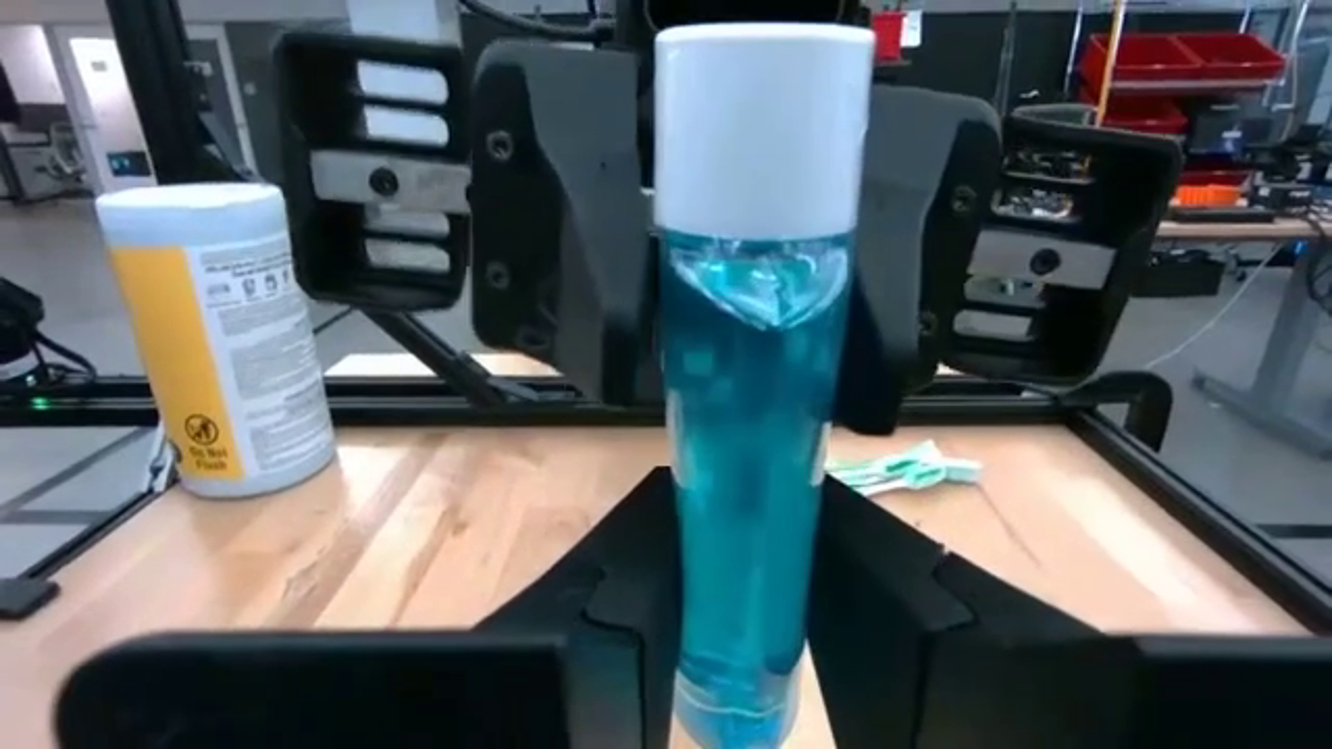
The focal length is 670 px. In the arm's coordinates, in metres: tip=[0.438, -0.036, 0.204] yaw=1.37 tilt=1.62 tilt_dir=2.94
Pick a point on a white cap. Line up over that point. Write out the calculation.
White cap: pixel (760, 102)
Where the gripper would land: below the image
Gap right in the image: about -0.001 m
Gap up in the image: about -0.029 m, ignoring height (the point only appears above the landing spot because of the viewpoint)
Image right, in the arm's axes = (cos(yaw), sin(yaw)) = (cos(1.37), sin(1.37)) = (0.199, 0.980)
Image up, in the arm's axes = (-sin(yaw), cos(yaw)) = (-0.980, 0.199)
Move = gap right * image right + gap up * image up = -0.001 * (0.199, 0.980) + (-0.029) * (-0.980, 0.199) = (0.028, -0.007) m
Target = tip + move = (0.438, -0.036) + (0.028, -0.007) = (0.466, -0.043) m
Distance to move = sqrt(0.028^2 + (-0.007)^2) = 0.029 m
Lined up already (within 0.02 m)? 0.029 >= 0.02, so no
